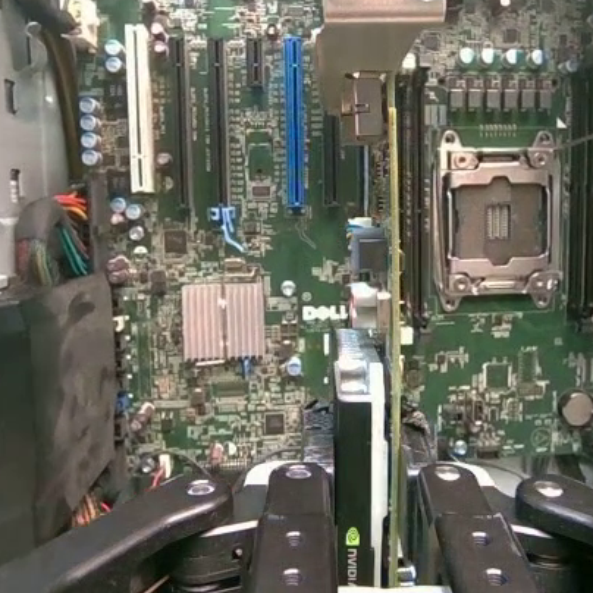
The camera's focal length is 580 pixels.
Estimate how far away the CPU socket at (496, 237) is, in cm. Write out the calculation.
Actual size ≈ 8.3 cm
Edge pixels: (495, 148), (497, 293)
Apparent size = sqrt((497 - 495)^2 + (293 - 148)^2) = 145 px
Distance from the camera = focal length * actual size / apparent size = 580 * 8.3 / 145 = 33.2 cm
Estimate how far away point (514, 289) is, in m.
0.34
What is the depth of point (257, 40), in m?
0.31
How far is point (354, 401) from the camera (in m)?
0.12
